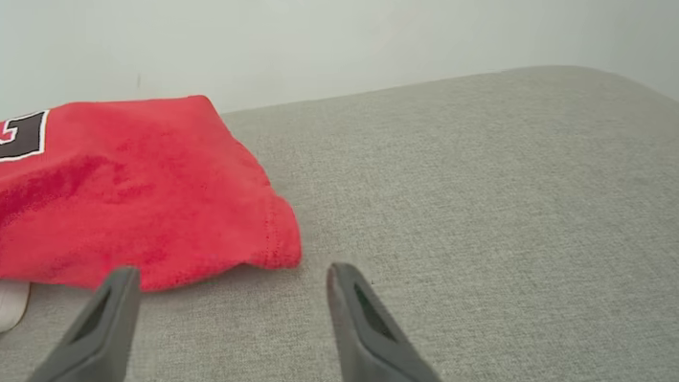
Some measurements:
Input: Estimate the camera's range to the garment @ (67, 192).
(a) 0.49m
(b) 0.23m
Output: b
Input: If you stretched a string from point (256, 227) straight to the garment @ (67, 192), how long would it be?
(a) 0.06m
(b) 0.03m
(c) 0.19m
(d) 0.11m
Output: d
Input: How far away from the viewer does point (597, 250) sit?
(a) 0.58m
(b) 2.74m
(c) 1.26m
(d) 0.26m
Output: d
